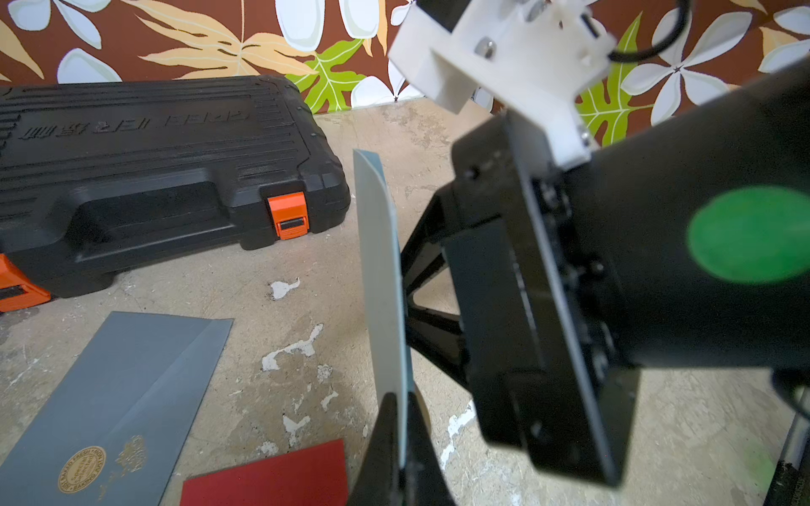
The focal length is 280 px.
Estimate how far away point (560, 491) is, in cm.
22.7
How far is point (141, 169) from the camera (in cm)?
27.4
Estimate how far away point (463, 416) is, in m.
0.251
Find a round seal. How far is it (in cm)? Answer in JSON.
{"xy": [82, 468], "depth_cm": 19.5}
